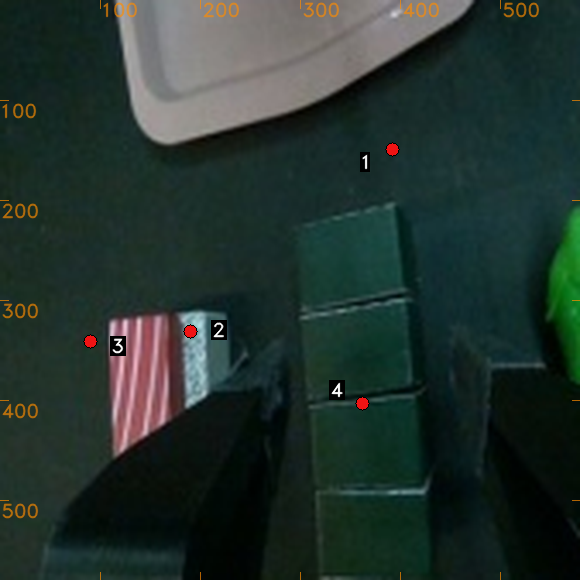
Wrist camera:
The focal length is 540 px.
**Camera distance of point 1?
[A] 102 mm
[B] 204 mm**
B

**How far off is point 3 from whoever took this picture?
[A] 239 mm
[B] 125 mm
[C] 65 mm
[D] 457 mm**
A

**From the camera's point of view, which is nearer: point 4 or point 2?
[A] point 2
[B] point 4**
B

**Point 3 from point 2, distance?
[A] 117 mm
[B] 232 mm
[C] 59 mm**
C

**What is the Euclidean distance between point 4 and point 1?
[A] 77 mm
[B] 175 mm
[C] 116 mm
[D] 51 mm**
A

